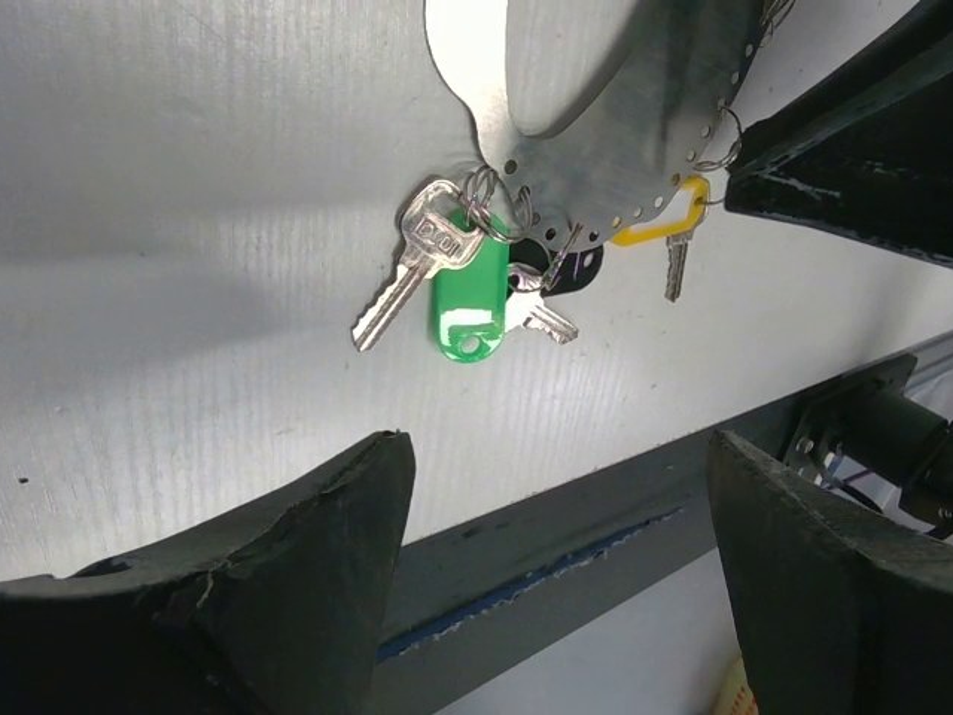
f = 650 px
With pixel x growing to the right, is the x of the yellow-tagged key seen at [644, 231] minus the x of the plain silver key seen at [441, 246] positive or negative? Answer: Positive
Trimming the picture from its left side, which would disappear sooner: the plain silver key seen at [441, 246] or the yellow-tagged key seen at [644, 231]? Answer: The plain silver key
